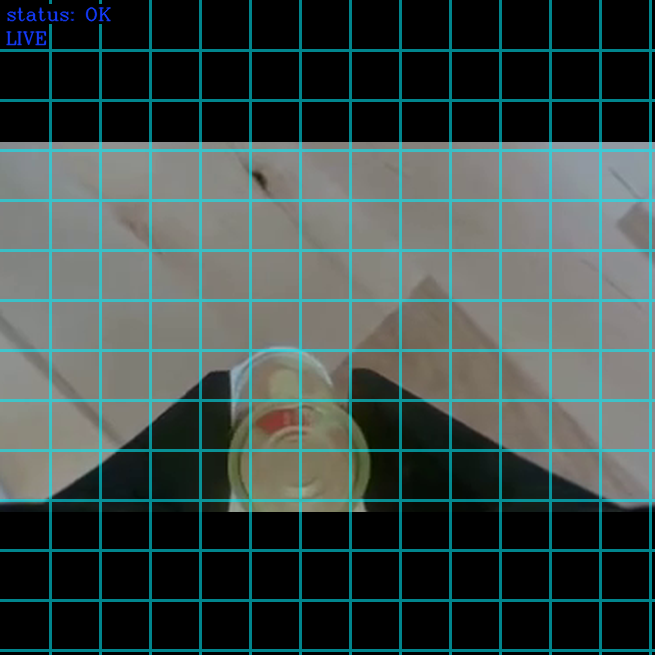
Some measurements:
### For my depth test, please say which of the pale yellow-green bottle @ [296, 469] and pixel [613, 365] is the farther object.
pixel [613, 365]

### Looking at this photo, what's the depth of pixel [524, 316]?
around 0.157 metres

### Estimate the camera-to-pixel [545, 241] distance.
around 0.156 metres

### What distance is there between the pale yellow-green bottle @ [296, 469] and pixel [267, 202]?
around 0.081 metres

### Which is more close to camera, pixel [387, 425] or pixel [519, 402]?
pixel [387, 425]

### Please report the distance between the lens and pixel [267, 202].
around 0.146 metres

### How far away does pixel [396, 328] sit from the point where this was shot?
around 0.153 metres

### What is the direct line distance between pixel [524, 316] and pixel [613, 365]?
around 0.027 metres

